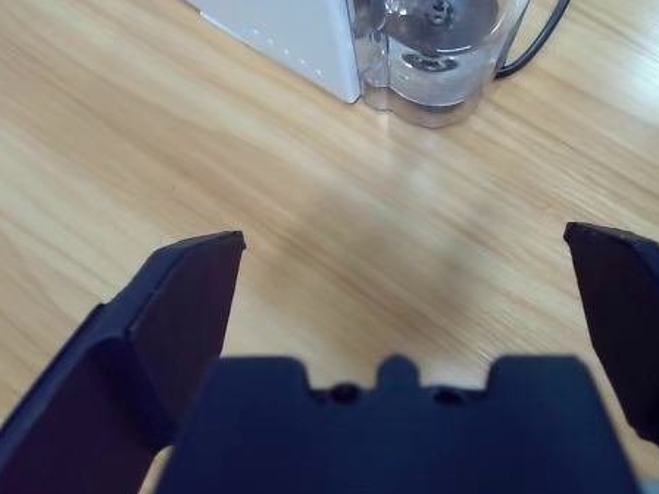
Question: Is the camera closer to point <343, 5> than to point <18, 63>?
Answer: yes

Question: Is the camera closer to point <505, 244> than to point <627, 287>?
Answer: no

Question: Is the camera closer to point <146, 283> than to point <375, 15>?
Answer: yes

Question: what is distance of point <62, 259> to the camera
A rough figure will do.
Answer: ~29 cm

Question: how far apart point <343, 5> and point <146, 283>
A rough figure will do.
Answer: ~17 cm

